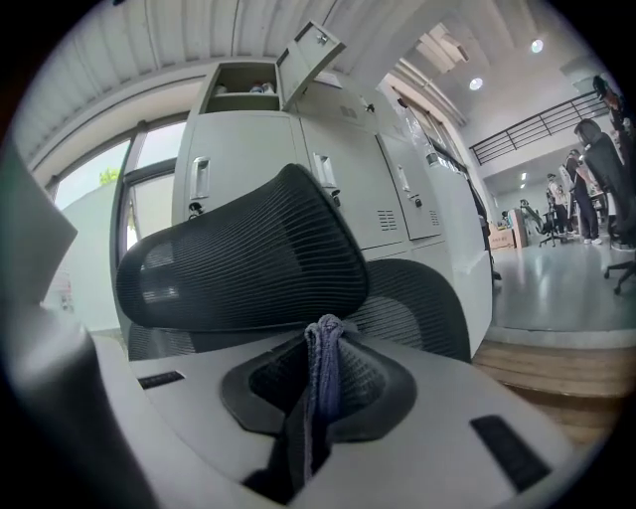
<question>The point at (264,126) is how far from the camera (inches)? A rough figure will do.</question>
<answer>It's roughly 13 in from the lens.</answer>
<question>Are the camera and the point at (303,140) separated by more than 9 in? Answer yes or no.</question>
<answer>Yes</answer>
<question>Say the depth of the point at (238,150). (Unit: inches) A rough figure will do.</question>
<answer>12 in.</answer>
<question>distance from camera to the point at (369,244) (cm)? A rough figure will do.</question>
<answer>I'd estimate 39 cm.</answer>
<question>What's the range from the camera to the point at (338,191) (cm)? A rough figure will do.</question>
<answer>It's about 37 cm away.</answer>
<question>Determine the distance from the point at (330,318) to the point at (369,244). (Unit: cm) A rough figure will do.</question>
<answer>About 32 cm apart.</answer>
